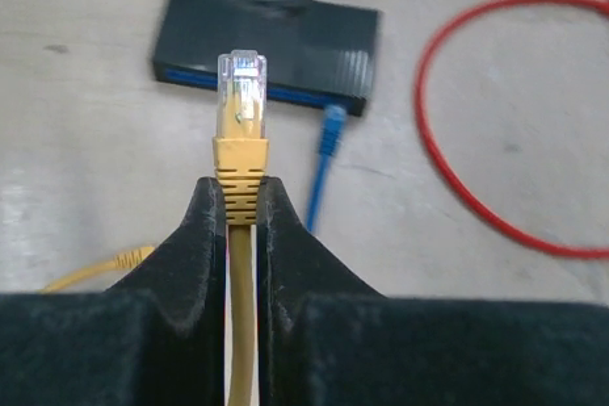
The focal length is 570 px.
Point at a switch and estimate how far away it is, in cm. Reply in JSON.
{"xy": [274, 42], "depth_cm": 36.1}
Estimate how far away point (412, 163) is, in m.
0.36
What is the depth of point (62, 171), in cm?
35.7
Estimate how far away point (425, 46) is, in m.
0.39
